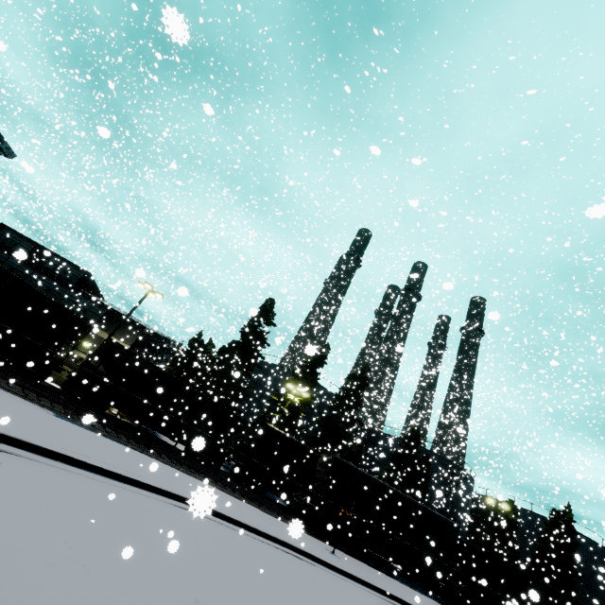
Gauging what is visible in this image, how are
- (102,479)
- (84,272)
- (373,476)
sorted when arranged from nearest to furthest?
(102,479), (373,476), (84,272)

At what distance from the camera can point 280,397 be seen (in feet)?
107

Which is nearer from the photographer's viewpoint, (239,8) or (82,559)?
(82,559)

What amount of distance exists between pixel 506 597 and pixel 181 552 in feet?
87.6

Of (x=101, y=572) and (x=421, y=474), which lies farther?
(x=421, y=474)

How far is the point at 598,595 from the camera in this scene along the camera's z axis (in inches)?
1550

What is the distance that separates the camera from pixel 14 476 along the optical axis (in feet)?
20.3

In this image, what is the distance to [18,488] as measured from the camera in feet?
19.1

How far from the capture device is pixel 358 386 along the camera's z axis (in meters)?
35.6

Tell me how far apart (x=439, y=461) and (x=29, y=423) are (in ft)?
149

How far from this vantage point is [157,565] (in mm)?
5809

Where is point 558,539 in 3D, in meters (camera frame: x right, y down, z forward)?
(30.40, 28.16, 35.97)

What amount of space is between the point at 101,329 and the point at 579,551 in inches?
2584

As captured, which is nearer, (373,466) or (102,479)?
(102,479)

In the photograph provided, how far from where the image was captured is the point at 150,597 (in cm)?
474

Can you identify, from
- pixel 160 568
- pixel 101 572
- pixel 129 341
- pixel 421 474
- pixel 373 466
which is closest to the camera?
pixel 101 572

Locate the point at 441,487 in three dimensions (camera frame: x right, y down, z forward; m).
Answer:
(18.21, 24.13, 39.50)

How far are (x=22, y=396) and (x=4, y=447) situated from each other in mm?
8342

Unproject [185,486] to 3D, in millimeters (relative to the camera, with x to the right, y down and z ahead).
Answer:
(-4987, 7854, 12922)

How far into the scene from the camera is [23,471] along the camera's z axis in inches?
262

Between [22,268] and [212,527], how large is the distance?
32084mm

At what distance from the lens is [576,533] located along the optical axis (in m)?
36.1

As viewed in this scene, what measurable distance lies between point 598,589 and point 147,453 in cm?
6032
